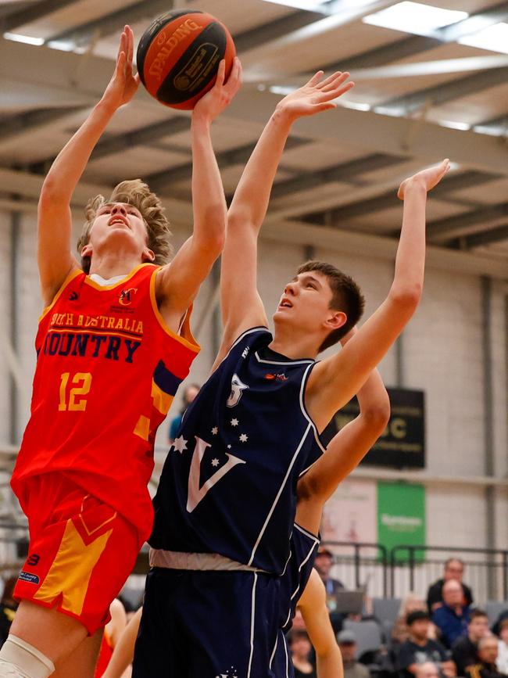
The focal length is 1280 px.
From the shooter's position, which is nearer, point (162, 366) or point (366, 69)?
point (162, 366)

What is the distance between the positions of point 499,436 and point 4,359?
9.27 m

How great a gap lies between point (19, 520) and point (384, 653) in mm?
5641

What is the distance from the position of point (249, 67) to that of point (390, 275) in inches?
298

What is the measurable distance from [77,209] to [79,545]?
14.9m

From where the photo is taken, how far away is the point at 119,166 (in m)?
18.5

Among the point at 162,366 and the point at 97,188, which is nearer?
the point at 162,366

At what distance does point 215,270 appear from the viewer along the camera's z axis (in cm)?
1970

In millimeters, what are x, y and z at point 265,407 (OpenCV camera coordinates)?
(37, 224, 4203)

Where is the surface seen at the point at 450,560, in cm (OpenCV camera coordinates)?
(230, 259, 1495)

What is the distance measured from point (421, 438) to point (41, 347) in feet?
58.3

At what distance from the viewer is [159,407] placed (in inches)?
162

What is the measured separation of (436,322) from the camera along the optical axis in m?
22.2

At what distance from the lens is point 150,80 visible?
180 inches

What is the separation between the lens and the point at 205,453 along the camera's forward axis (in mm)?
4172

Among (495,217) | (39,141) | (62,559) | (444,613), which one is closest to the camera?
(62,559)

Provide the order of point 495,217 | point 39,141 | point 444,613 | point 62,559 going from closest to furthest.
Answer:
point 62,559 → point 444,613 → point 39,141 → point 495,217

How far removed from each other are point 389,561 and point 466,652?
716 cm

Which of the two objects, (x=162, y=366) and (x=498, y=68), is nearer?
(x=162, y=366)

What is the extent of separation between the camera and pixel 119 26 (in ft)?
46.0

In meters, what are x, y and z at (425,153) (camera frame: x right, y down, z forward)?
(2.23, -2.41, 16.61)

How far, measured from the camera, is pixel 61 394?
4.02m

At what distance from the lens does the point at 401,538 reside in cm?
2095
